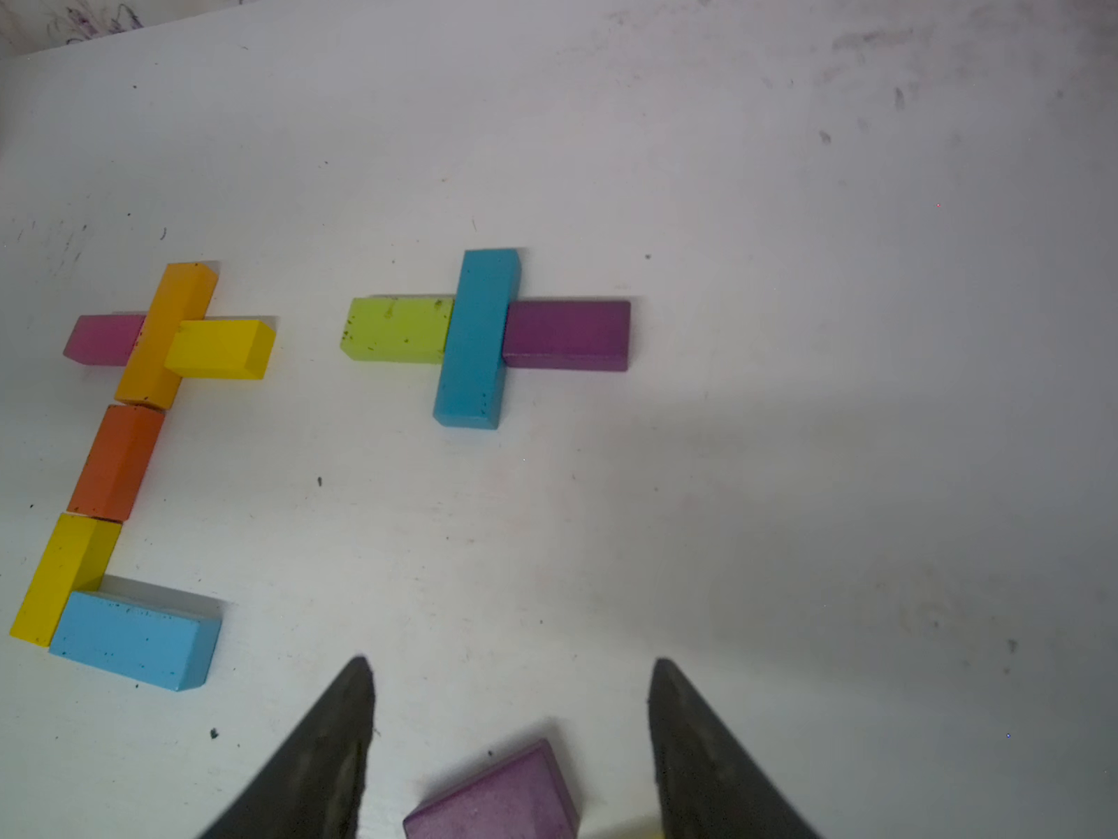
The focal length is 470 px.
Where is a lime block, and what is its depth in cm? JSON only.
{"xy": [396, 327], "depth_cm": 24.8}
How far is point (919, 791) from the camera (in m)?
0.15
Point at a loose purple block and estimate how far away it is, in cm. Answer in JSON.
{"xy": [495, 795], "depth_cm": 17.0}
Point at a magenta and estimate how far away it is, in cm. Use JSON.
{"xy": [101, 338], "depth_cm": 30.5}
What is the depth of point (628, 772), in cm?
17.4
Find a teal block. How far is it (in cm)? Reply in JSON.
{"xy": [475, 338], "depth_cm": 23.5}
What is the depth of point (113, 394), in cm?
30.5
